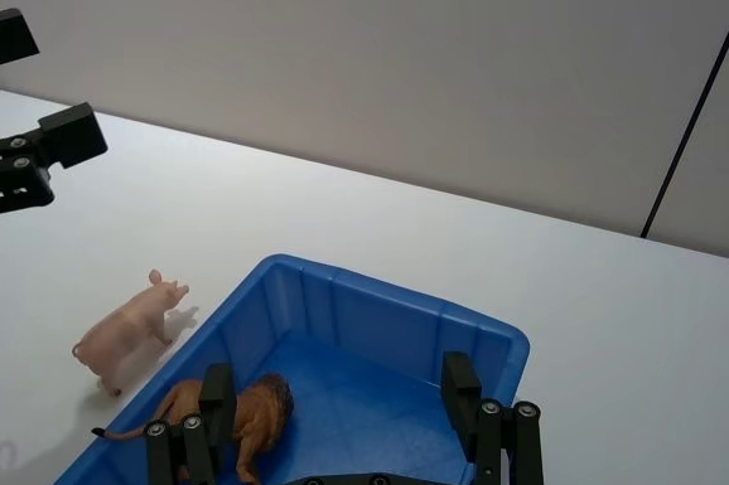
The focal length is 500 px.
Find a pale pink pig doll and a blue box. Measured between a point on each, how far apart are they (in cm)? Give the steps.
Pale pink pig doll: pixel (139, 321), depth ≈ 35.3 cm
Blue box: pixel (357, 342), depth ≈ 34.9 cm
Offset across the image ≈ 15.6 cm
Depth offset = 35.3 - 34.9 = 0.4 cm
Total distance = sqrt(offset across the image^2 + depth offset^2) = sqrt(15.6^2 + 0.4^2) = 15.6 cm
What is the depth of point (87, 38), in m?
0.663
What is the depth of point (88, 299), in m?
0.437
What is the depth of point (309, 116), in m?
0.560
